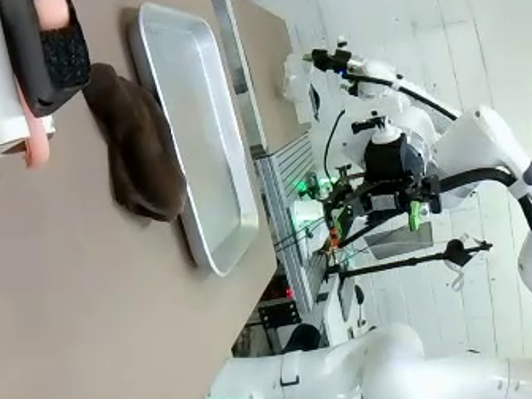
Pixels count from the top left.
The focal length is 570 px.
What is the longest measurement of the crumpled brown cloth in inches? A rough figure will do. Reply in plain English.
Answer:
Probably 7 inches.
Find the depth of the crumpled brown cloth. Answer in inches. A rough figure will do. Reply in plain English.
Answer:
22 inches, roughly.
